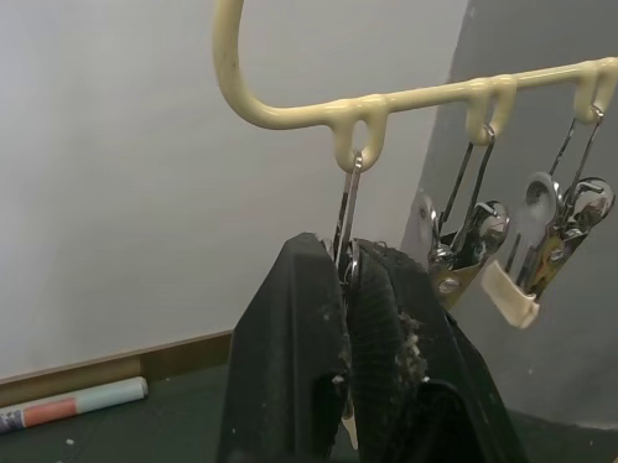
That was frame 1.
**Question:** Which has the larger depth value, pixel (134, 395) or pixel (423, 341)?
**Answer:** Pixel (134, 395).

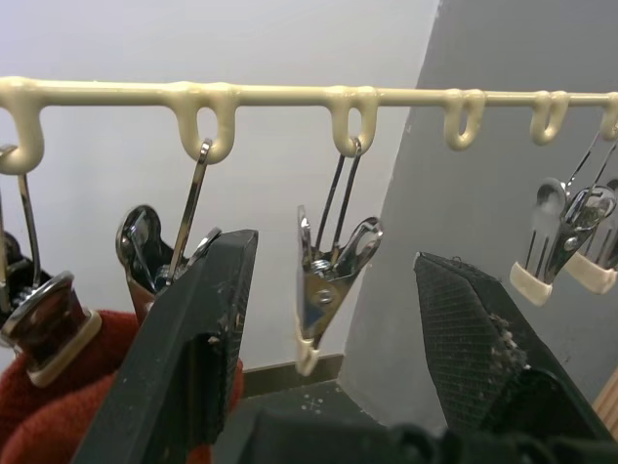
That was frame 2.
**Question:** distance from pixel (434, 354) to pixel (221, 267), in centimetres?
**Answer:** About 5.4 cm.

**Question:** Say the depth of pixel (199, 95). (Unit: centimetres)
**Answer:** About 12.0 cm.

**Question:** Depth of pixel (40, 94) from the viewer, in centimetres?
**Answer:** About 10.9 cm.

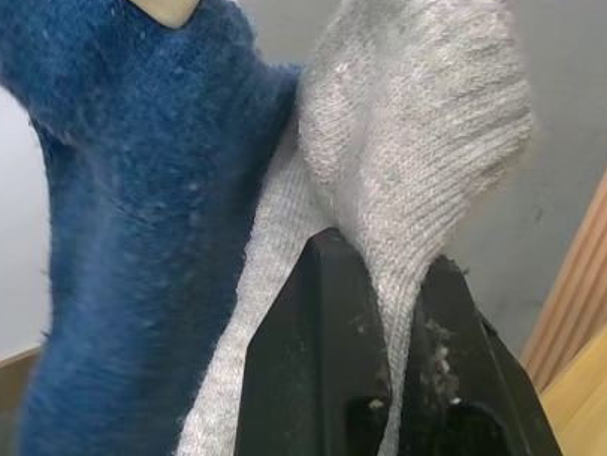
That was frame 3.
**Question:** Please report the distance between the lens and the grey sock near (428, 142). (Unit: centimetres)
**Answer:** About 7.1 cm.

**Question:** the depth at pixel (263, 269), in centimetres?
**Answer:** About 9.7 cm.

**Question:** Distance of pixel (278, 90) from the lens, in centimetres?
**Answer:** About 10.0 cm.

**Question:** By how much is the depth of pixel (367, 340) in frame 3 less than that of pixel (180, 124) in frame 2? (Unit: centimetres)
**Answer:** 6.1 cm.

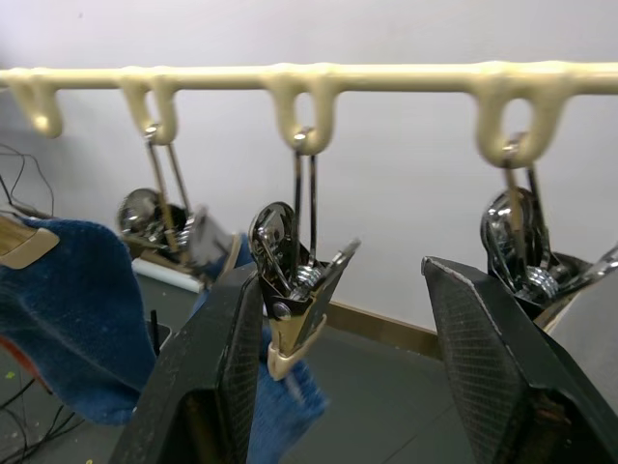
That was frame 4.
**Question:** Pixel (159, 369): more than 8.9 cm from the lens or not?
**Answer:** No.

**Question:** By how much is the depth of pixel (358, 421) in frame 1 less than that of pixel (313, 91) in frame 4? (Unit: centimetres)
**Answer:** 5.6 cm.

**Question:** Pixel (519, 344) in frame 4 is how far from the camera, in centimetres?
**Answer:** About 6.5 cm.

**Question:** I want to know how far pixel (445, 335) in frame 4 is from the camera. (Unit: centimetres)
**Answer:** About 9.5 cm.

